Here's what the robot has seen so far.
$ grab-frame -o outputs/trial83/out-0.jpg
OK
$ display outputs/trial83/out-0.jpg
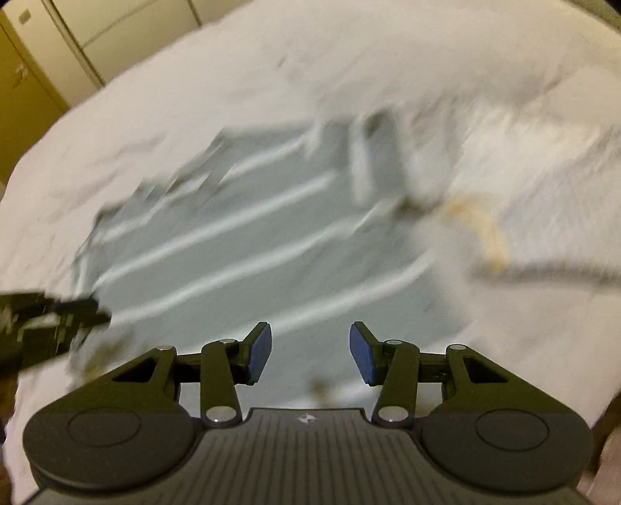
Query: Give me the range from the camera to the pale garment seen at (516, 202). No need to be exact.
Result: As far as I can tell, the pale garment seen at (516, 202) is 235 mm from the camera.
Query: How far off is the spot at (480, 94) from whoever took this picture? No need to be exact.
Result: The depth at the spot at (480, 94) is 286 mm.
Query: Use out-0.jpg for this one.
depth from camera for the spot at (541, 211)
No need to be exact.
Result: Relative to the camera, the spot at (541, 211) sits at a depth of 218 mm.
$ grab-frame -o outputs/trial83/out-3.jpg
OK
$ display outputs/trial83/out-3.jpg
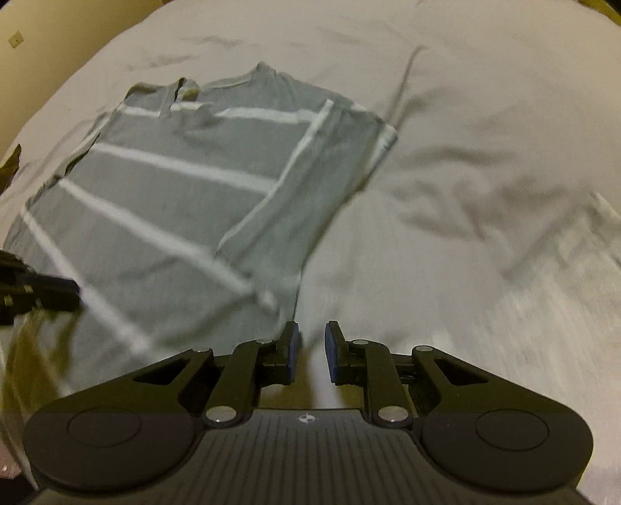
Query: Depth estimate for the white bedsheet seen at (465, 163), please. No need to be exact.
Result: Measured from the camera, the white bedsheet seen at (465, 163) is 176 mm away.
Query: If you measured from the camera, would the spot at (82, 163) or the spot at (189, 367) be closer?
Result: Of the spot at (82, 163) and the spot at (189, 367), nearest the camera position is the spot at (189, 367).
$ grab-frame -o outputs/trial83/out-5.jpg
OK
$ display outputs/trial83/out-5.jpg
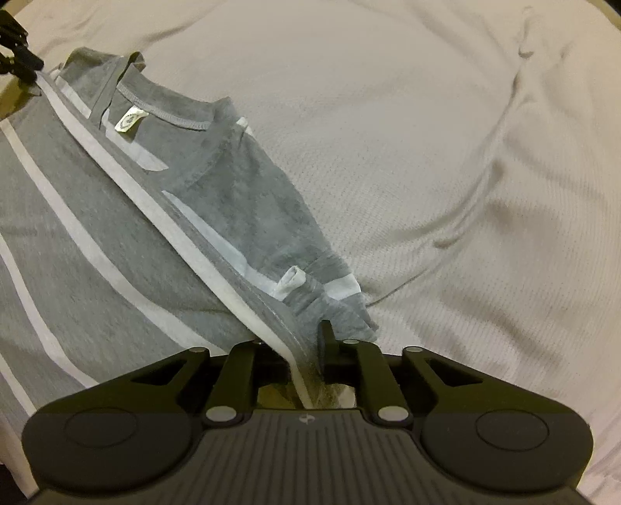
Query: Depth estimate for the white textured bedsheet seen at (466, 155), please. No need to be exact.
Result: The white textured bedsheet seen at (466, 155) is at a depth of 164 mm.
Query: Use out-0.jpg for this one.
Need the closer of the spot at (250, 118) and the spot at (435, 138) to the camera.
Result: Looking at the spot at (250, 118) and the spot at (435, 138), the camera sits closer to the spot at (435, 138).
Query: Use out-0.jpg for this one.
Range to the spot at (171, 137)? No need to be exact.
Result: Seen from the camera, the spot at (171, 137) lies at a depth of 429 mm.
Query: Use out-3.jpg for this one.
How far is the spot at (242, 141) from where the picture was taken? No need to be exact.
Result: The distance between the lens and the spot at (242, 141) is 245 mm.
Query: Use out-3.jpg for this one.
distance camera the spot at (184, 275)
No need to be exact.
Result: As far as I can tell, the spot at (184, 275) is 190 mm from the camera.
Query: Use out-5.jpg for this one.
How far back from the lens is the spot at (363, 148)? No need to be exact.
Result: The distance from the camera to the spot at (363, 148) comes out to 170 mm.
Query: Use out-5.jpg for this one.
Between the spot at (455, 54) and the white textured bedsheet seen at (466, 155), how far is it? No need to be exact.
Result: Taking depth into account, the white textured bedsheet seen at (466, 155) and the spot at (455, 54) are 119 mm apart.
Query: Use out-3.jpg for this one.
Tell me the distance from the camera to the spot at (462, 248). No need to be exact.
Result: The range from the camera to the spot at (462, 248) is 164 mm.
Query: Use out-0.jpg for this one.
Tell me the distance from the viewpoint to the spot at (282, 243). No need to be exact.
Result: The spot at (282, 243) has a depth from the camera of 295 mm.
